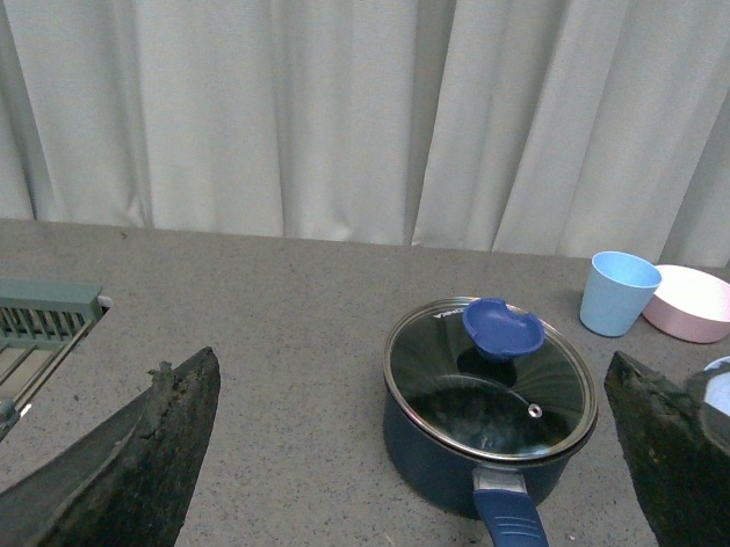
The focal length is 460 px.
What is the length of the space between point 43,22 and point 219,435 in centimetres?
54.0

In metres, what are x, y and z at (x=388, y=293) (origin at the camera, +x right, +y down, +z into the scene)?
(0.030, 0.027, 0.604)

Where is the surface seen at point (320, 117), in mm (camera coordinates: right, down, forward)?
(-58, -207, 617)

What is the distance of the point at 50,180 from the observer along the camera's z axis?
69.1 cm

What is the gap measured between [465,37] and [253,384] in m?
0.46

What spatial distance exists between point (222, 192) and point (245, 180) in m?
0.04

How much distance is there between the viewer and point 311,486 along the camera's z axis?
36.6 centimetres

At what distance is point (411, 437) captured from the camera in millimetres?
335

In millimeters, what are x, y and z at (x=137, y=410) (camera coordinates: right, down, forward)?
(-37, 23, 75)

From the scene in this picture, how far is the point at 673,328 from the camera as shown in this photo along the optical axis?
56.0 centimetres

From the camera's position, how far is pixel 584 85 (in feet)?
1.86

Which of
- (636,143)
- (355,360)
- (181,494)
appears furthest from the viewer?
(636,143)

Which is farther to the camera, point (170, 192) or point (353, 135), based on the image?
point (170, 192)

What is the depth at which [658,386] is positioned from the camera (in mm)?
84

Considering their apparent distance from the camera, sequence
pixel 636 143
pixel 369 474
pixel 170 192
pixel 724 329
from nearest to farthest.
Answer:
pixel 369 474 < pixel 724 329 < pixel 636 143 < pixel 170 192

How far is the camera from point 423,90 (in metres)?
0.60

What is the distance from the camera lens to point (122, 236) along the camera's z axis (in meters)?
0.69

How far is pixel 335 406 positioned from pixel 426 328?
0.388ft

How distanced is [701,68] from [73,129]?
815 millimetres

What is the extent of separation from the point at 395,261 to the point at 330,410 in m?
0.29

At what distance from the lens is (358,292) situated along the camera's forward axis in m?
0.60

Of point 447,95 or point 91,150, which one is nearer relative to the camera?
point 447,95

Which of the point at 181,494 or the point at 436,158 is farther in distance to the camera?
the point at 436,158
